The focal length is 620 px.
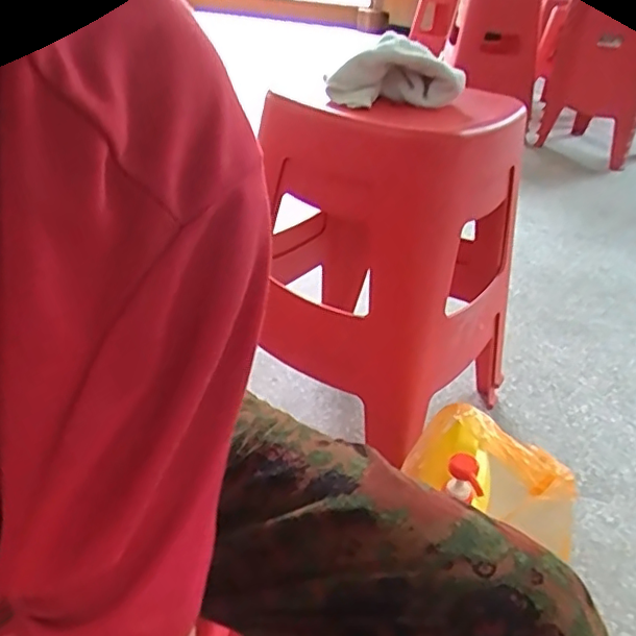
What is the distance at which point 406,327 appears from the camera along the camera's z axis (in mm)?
751

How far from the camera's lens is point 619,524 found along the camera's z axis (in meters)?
0.863

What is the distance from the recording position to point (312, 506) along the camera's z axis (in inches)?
14.21

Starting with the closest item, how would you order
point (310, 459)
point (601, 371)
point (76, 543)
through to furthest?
point (76, 543), point (310, 459), point (601, 371)

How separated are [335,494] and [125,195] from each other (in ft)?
0.795

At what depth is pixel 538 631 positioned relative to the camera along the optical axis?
29.3 cm

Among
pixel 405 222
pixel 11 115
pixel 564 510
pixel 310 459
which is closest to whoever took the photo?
pixel 11 115

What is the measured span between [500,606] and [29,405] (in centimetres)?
24.0

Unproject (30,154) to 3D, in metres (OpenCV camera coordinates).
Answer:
(-0.073, -0.042, 0.158)

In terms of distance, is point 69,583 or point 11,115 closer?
point 11,115

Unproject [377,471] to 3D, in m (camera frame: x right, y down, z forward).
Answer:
(0.037, 0.094, 0.377)

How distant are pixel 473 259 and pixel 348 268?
293 millimetres

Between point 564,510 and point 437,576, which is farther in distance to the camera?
point 564,510

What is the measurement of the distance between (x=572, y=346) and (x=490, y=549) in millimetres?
1017

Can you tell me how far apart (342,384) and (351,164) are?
287mm

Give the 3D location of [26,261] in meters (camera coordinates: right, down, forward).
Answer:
(-0.077, -0.015, 0.163)

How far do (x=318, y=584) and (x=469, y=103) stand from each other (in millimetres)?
751

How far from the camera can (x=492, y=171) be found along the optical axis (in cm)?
87.8

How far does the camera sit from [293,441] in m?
0.407

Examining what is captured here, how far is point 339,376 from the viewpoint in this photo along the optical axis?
820 millimetres

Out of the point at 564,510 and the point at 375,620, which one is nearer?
the point at 375,620

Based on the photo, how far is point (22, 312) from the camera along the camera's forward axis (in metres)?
0.167

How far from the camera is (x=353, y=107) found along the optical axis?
0.791 metres
